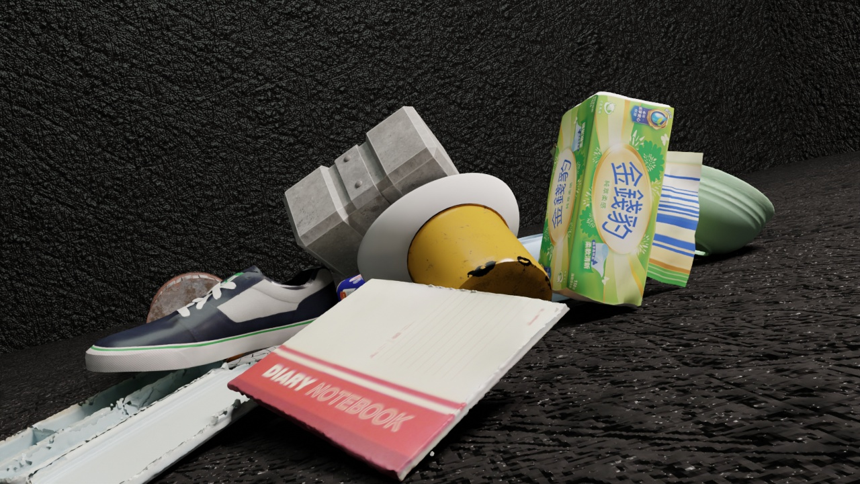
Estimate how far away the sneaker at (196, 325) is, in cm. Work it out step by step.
Edge pixels: (85, 354), (335, 287)
Actual span across the line of sight ≈ 24.7 cm
Span in the image = sqrt((335 - 85)^2 + (354 - 287)^2) = 259 px
Focal length ≈ 620 px
Distance = focal length * actual span / span in the image = 620 * 24.7 / 259 = 59.1 cm
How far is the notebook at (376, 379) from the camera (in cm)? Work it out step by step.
Edge pixels: (229, 386), (567, 308)
Actual span across the line of sight ≈ 23.6 cm
Span in the image = sqrt((567 - 229)^2 + (386 - 308)^2) = 347 px
Distance = focal length * actual span / span in the image = 620 * 23.6 / 347 = 42.2 cm
